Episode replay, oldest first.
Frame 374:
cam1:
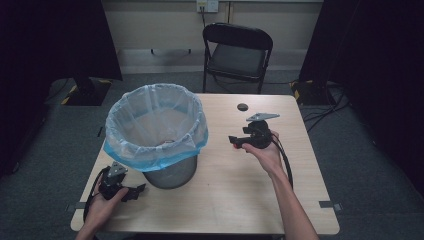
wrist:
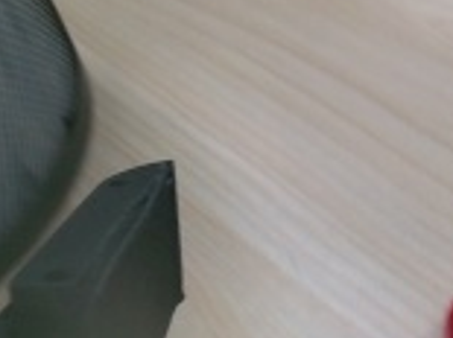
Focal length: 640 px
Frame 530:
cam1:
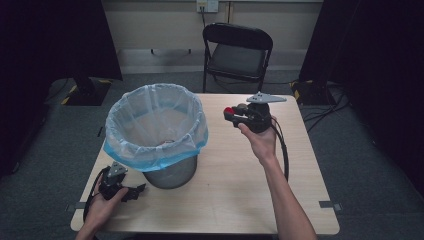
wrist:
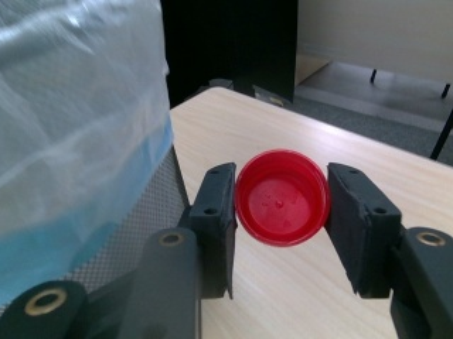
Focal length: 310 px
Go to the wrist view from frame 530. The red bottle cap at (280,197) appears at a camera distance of 99 mm.
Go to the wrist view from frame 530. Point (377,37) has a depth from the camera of 1430 mm.
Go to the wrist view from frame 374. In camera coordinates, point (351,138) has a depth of 245 mm.
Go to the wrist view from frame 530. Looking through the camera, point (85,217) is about 134 mm away.
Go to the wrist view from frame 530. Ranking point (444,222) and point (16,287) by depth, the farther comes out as point (444,222).
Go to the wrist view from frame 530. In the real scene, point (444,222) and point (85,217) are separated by 357 mm, point to point.
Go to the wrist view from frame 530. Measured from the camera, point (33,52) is 108 mm away.
